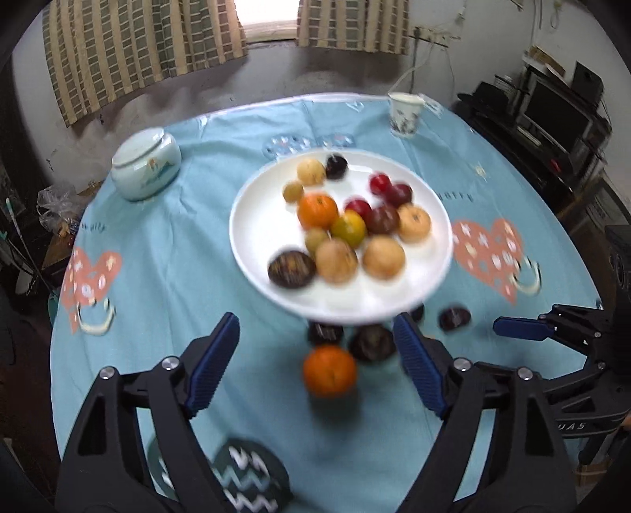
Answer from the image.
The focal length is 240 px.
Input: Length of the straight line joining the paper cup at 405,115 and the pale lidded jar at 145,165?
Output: Around 18.3 inches.
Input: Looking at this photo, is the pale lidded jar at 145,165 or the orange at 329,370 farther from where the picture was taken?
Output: The pale lidded jar.
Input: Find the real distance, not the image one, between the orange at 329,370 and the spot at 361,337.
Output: Around 1.8 inches.
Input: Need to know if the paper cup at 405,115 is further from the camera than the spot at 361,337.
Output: Yep.
